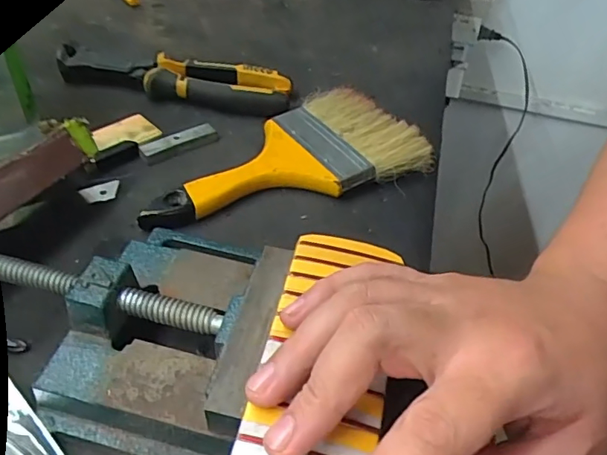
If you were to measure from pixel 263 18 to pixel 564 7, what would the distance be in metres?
0.647

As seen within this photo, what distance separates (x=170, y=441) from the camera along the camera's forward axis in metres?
0.251

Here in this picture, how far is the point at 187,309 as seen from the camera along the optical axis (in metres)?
0.268

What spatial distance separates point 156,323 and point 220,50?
393 mm

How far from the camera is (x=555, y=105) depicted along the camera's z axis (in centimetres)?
100.0

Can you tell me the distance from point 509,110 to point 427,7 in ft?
1.366

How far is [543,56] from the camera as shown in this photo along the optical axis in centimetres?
98.7

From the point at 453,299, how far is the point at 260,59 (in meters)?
0.412

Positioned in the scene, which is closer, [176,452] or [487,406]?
[487,406]

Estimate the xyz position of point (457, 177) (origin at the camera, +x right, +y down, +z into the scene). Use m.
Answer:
(0.382, -0.125, 1.307)

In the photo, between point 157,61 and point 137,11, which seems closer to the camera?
point 157,61

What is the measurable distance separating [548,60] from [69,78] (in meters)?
0.870

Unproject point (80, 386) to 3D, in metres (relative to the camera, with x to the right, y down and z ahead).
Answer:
(-0.106, 0.076, 0.250)

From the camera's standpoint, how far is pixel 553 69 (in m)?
0.999

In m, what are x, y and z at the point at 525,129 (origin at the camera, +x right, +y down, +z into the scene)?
(0.429, -0.189, 1.015)

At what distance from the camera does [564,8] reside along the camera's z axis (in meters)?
0.963

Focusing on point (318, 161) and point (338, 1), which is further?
point (338, 1)

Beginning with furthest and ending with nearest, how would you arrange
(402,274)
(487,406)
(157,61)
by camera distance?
(157,61) → (402,274) → (487,406)

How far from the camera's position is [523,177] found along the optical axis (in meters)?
1.112

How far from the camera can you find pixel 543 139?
1043 millimetres

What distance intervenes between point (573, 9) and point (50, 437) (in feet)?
3.479

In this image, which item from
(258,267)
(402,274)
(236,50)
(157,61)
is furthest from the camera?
(236,50)

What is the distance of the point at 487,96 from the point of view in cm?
100.9
